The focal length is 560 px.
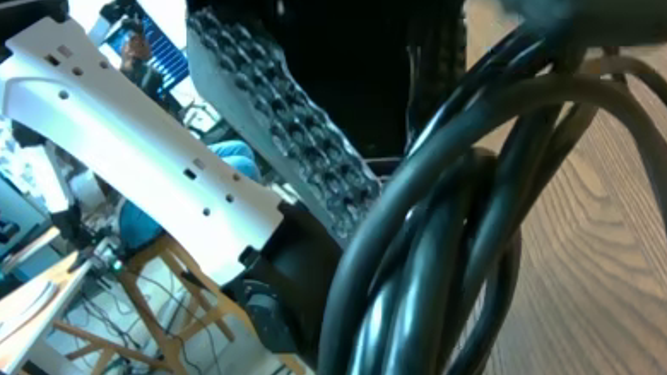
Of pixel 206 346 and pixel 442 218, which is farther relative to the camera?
pixel 206 346

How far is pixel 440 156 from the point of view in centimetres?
7.4

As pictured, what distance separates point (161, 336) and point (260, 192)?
232.3 centimetres

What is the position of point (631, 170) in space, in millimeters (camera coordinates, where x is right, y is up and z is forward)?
(263, 15, 468)

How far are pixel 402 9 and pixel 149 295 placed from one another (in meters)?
3.20

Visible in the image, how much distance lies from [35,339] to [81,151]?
1451 mm

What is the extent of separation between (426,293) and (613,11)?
0.133 feet

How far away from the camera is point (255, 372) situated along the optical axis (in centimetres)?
238.2

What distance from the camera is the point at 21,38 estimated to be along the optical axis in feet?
1.14

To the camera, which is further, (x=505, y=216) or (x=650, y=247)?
(x=650, y=247)

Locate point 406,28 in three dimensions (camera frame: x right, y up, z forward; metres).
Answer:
(0.018, 0.038, 0.136)

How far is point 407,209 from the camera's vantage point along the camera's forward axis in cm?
7.6

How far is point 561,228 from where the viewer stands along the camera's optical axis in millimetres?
468

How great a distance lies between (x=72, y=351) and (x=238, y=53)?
3191mm

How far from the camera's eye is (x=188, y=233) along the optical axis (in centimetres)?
37.4

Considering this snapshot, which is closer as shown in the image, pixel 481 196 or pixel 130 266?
pixel 481 196

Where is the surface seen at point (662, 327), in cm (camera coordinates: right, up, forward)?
(21.0, -8.9, 33.3)

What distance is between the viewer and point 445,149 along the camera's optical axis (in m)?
0.07

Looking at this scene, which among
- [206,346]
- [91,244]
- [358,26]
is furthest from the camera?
[206,346]

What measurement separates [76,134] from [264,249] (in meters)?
0.14

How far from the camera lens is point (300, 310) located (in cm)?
37.5

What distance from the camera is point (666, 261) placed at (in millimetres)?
370

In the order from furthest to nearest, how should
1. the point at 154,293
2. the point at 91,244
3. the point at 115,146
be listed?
the point at 154,293
the point at 91,244
the point at 115,146
